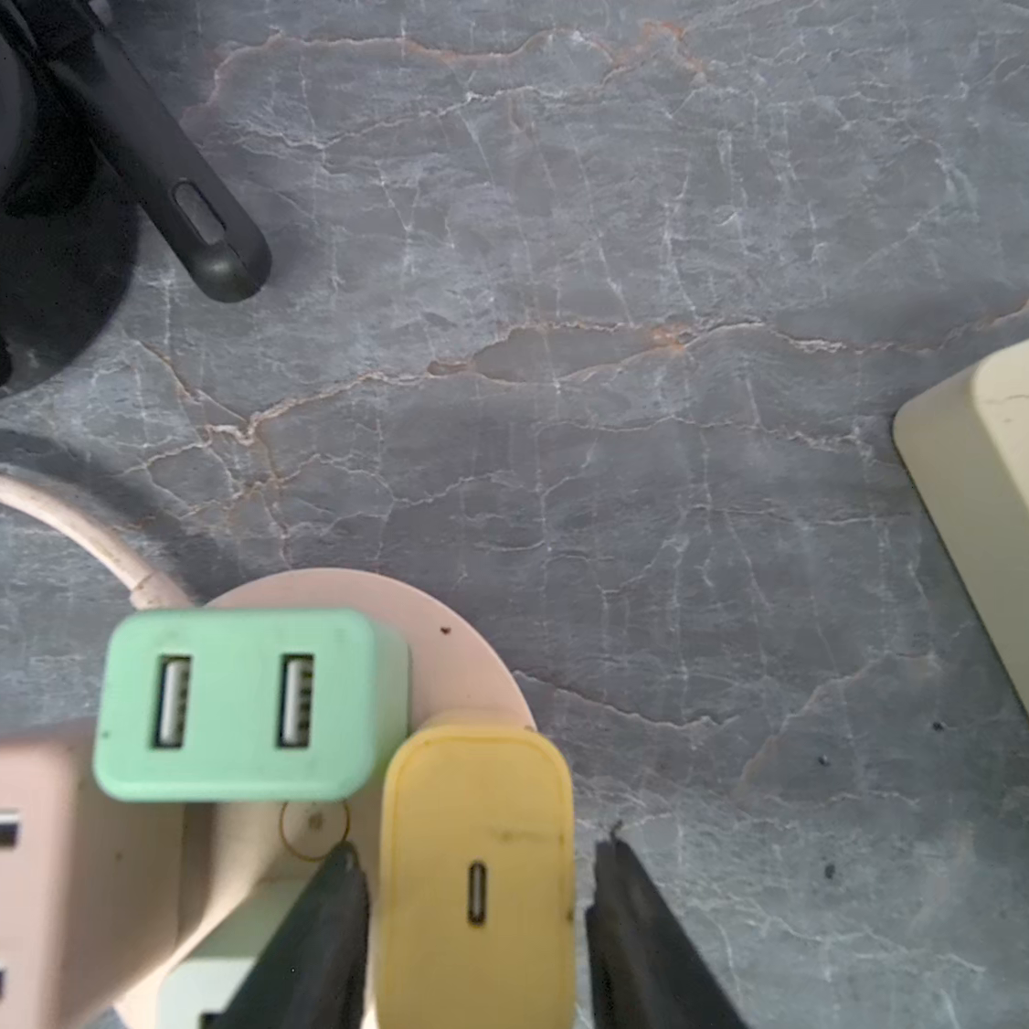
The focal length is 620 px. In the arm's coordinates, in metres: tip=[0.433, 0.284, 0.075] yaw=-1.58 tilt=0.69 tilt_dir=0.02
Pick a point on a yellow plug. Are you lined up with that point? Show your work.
Yellow plug: at (475, 913)
Going straight down, the gripper lands at: (477, 883)
Offset right in the image ≈ 0.000 m
Offset up in the image ≈ 0.000 m
Image right, in the arm's axes = (cos(yaw), sin(yaw)) = (cos(-1.58), sin(-1.58)) = (-0.009, -1.000)
Image up, in the arm's axes = (-sin(yaw), cos(yaw)) = (1.000, -0.009)
Move = offset right × image right + offset up × image up = 0.000 × (-0.009, -1.000) + 0.000 × (1.000, -0.009) = (0.000, 0.000) m
Goal = tip + move = (0.433, 0.284) + (0.000, 0.000) = (0.433, 0.284) m
Distance to move = √(0.000² + 0.000²) = 0.000 m
Lined up (within 0.02 m)? 0.000 < 0.02, so yes
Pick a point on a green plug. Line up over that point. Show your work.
Green plug: at (246, 702)
Going straight down, the gripper lands at: (477, 883)
Offset right in the image ≈ -0.033 m
Offset up in the image ≈ 0.025 m
Image right, in the arm's axes = (cos(yaw), sin(yaw)) = (cos(-1.58), sin(-1.58)) = (-0.009, -1.000)
Image up, in the arm's axes = (-sin(yaw), cos(yaw)) = (1.000, -0.009)
Move = offset right × image right + offset up × image up = -0.033 × (-0.009, -1.000) + 0.025 × (1.000, -0.009) = (0.025, 0.033) m
Goal = tip + move = (0.433, 0.284) + (0.025, 0.033) = (0.458, 0.317) m
Distance to move = √(0.025² + 0.033²) = 0.041 m
Already lined up (within 0.02 m)? 0.041 ≥ 0.02, so no
